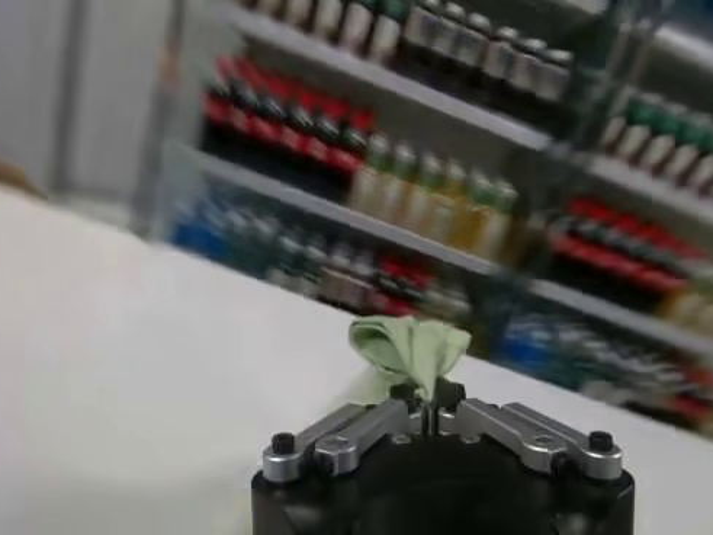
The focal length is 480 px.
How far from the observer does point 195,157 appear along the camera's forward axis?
1.279m

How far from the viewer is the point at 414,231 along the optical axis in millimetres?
1309

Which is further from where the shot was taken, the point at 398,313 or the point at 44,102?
the point at 44,102

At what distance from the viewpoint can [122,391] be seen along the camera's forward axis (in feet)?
1.288

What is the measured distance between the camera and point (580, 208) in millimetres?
1259

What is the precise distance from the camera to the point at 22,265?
49.2 centimetres

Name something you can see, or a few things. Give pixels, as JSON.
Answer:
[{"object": "green fabric", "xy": [410, 352]}]

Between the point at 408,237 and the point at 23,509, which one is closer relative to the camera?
the point at 23,509

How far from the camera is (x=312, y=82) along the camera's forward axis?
1471 millimetres

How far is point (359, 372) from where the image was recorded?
512 millimetres

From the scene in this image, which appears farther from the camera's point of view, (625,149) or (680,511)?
(625,149)

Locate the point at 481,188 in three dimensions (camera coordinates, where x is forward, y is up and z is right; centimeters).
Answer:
(127.2, 21.4, 34.0)

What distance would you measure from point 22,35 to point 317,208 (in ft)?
4.441

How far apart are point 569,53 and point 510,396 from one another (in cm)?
107.1

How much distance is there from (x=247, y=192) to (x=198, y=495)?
4.136 ft

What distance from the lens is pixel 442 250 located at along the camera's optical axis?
1288 millimetres

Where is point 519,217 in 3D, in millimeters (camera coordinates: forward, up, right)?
(1242, 133, 436)

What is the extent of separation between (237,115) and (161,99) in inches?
6.85
